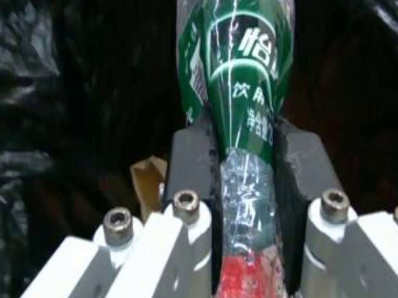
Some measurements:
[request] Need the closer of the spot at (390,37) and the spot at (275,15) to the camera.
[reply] The spot at (275,15)
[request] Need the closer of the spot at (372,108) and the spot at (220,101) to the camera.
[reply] The spot at (220,101)
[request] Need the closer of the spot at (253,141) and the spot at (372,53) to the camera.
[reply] The spot at (253,141)
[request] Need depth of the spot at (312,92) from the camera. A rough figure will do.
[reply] 261 millimetres
